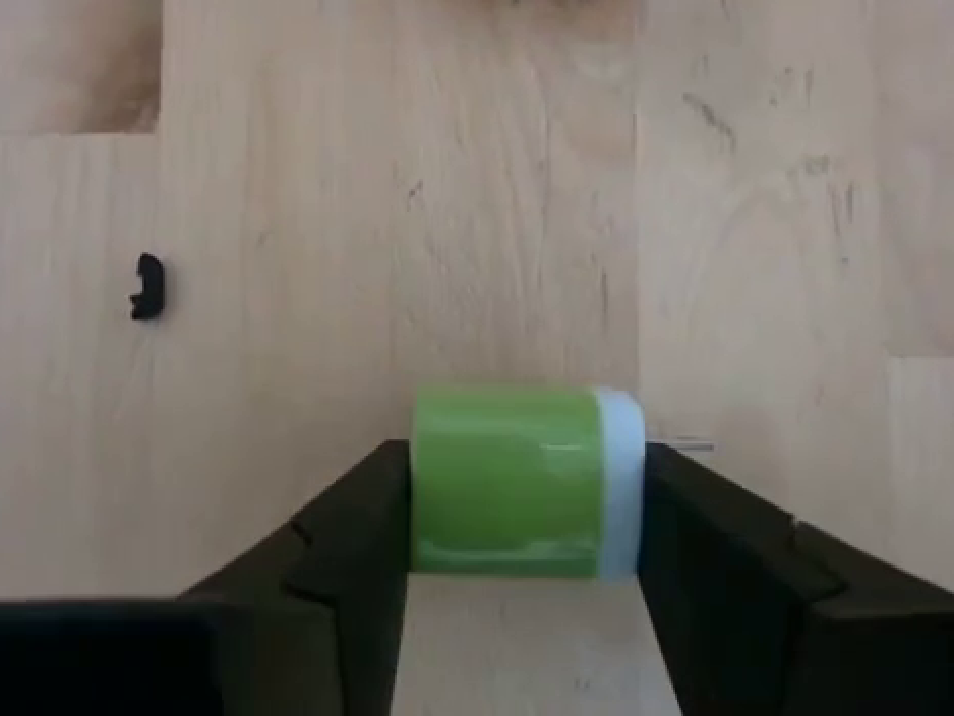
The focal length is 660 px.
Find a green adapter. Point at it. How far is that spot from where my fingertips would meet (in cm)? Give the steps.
Where the fingertips would meet: pixel (516, 466), depth ≈ 10.9 cm
Green adapter: pixel (511, 479), depth ≈ 9.4 cm
Ahead = object depth - fingertip depth = 9.4 - 10.9 = -1.5 cm
Right of the fingertips ≈ -0.2 cm
Down from the fingertips ≈ -0.1 cm
Total distance = sqrt(ahead^2 + right^2 + down^2) = sqrt((-1.5)^2 + (-0.2)^2 + (-0.1)^2) = 1.5 cm
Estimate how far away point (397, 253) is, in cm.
12.9
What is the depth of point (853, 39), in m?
0.127
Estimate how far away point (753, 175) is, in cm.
12.7
